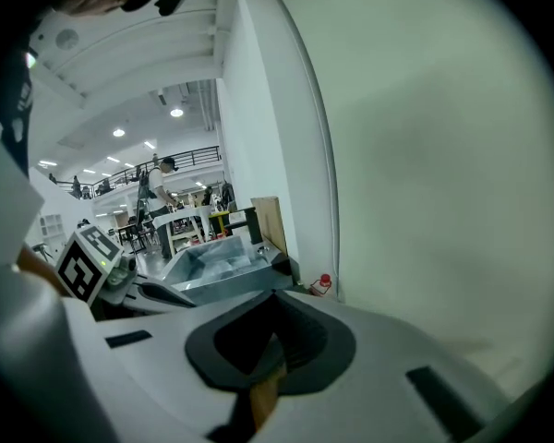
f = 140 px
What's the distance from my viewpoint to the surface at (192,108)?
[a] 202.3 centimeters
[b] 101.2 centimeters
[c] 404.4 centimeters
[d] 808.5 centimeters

[c]

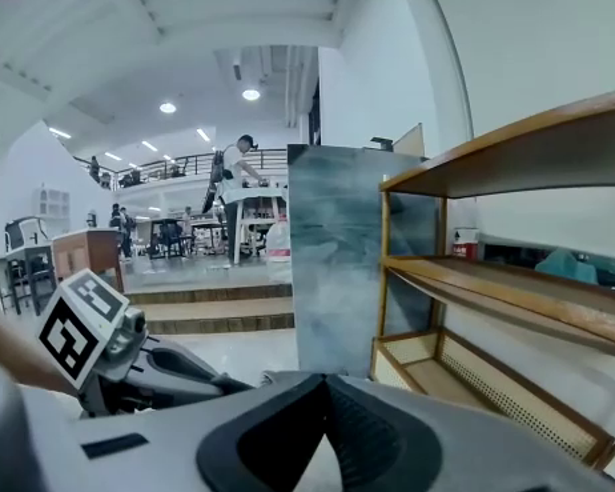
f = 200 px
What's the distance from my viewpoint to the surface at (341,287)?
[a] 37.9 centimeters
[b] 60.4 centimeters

[b]

